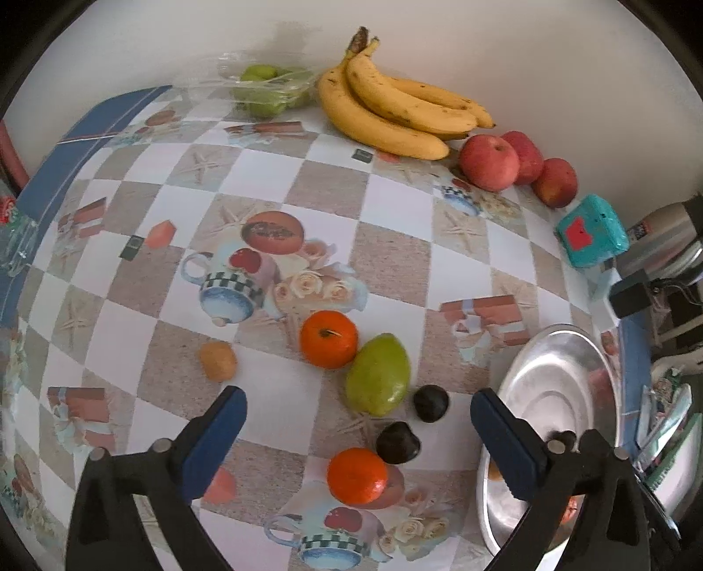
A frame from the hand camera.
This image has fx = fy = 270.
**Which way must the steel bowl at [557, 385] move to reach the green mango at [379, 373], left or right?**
left

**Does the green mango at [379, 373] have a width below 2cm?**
no

